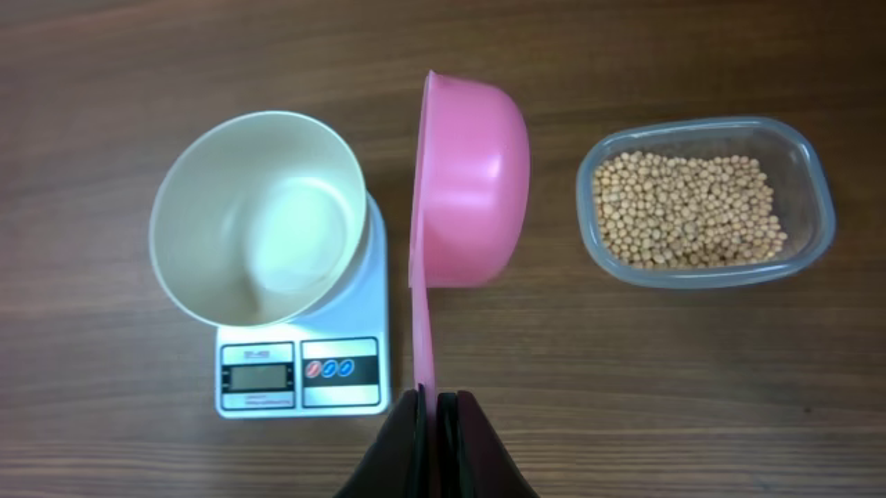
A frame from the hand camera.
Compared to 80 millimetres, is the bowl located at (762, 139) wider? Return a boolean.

true

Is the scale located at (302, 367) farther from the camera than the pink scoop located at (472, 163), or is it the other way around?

the scale

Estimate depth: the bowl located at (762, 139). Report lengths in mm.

324 millimetres

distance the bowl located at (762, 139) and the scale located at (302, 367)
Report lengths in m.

0.397 metres

